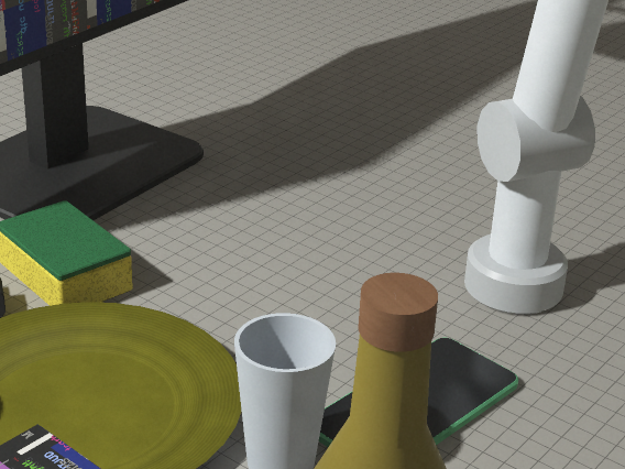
Need depth of the spot at (15, 170) from the camera. [centimetres]
Answer: 117.6
depth of the sponge at (64, 255)
[centimetres]
Answer: 99.0
The monitor at (1, 34) vs the cup at (283, 393): is the first one nearer the camera? Write 1 for yes and 0 for no.
Answer: 0
Give the depth of the spot at (253, 140) relative to the camera. [centimetres]
Answer: 127.5
is the spot at (32, 410) further away than 130 centimetres from cam
Write 1 for yes and 0 for no.
Answer: 0
